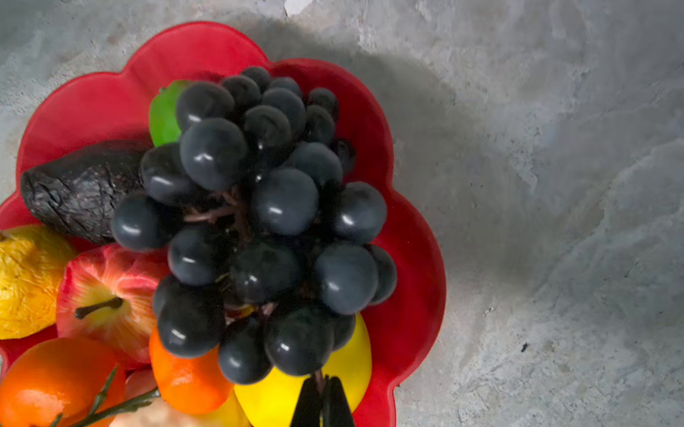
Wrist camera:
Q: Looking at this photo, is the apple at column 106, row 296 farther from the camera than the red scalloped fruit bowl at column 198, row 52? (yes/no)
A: no
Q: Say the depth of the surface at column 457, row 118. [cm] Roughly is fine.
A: roughly 20 cm
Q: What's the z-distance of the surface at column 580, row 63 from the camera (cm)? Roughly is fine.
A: roughly 20 cm
